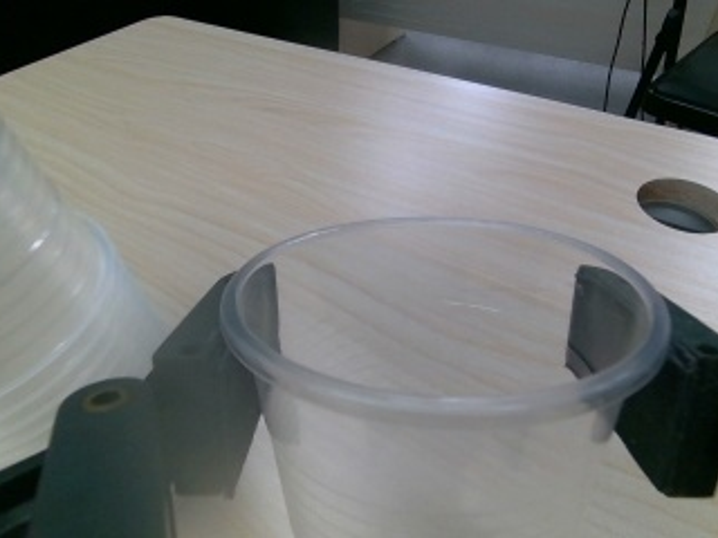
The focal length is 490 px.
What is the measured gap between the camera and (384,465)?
71 mm

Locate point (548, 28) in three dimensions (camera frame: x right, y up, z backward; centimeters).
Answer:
(54.5, 69.2, -136.4)

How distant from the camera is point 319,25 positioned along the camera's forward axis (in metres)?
1.252

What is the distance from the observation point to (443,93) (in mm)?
377

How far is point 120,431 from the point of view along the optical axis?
0.204ft

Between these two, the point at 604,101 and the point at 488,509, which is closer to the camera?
the point at 488,509

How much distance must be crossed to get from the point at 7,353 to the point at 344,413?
3.09 inches

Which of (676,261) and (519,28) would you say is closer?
(676,261)

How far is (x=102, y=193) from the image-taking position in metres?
0.310

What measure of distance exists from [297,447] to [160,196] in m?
0.262

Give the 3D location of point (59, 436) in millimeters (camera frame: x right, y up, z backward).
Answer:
(-37, -21, -63)

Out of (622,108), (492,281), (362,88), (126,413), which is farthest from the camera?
(622,108)

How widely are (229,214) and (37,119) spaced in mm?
218

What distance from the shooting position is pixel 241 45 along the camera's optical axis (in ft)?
1.550

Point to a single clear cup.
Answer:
(447, 447)

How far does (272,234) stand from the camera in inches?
10.69

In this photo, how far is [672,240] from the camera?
0.247 metres
